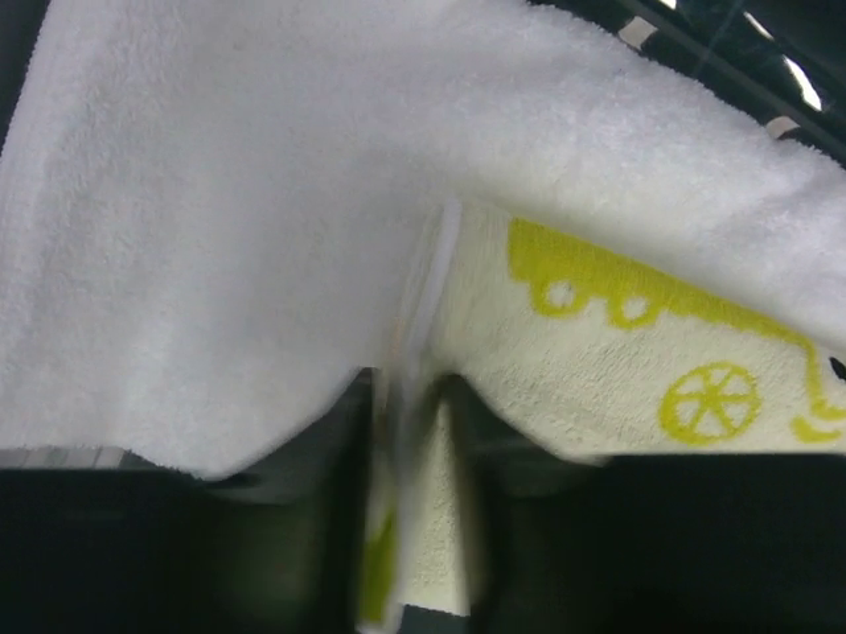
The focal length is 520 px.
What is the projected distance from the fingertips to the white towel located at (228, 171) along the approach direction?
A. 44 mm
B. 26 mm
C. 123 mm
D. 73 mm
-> B
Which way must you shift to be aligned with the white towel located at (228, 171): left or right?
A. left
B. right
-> A
